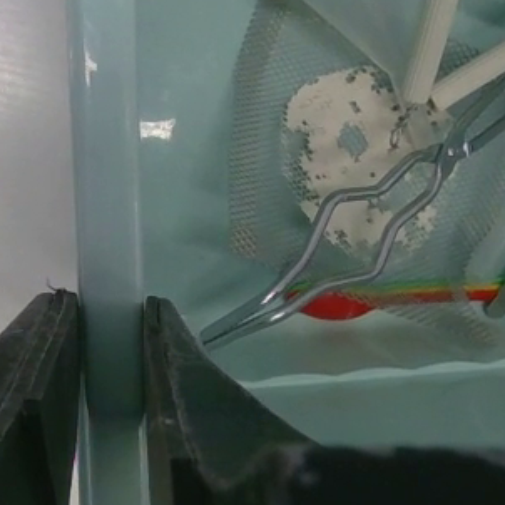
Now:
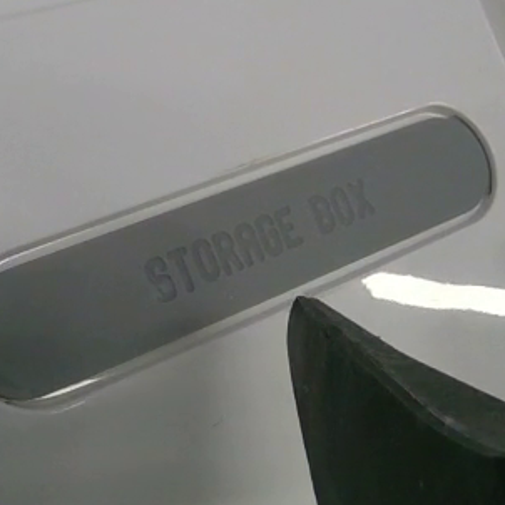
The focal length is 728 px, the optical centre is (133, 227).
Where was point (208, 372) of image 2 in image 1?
out of view
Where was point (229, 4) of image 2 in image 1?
out of view
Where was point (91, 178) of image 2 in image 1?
out of view
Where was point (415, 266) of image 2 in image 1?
out of view
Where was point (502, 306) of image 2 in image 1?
out of view
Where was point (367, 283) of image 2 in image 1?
out of view
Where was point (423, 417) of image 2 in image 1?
on the gripper
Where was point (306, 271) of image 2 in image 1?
out of view
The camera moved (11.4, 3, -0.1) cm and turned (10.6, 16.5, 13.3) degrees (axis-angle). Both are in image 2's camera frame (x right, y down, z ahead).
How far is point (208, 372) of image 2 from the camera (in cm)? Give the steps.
Match in image 1: out of view, so can't triangulate
Depth: about 18.6 cm
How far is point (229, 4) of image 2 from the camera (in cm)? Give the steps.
Match in image 1: out of view, so can't triangulate
Depth: about 20.4 cm
